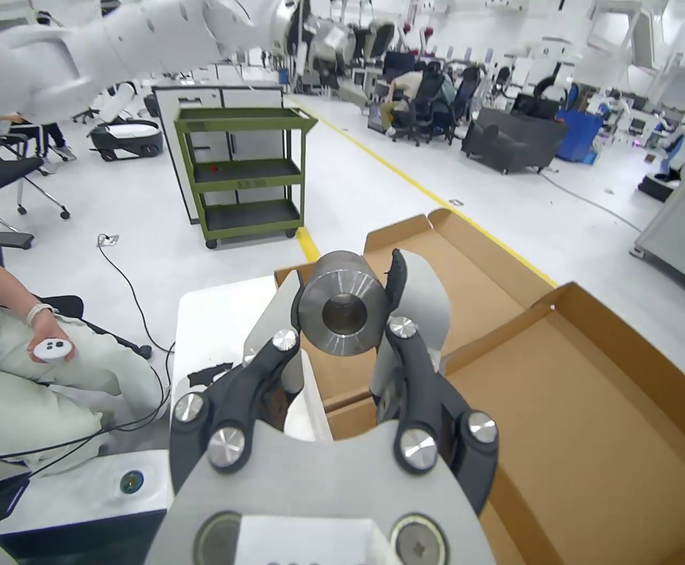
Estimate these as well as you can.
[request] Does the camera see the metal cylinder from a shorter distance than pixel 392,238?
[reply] Yes.
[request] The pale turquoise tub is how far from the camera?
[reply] I don't see any pale turquoise tub in this image.
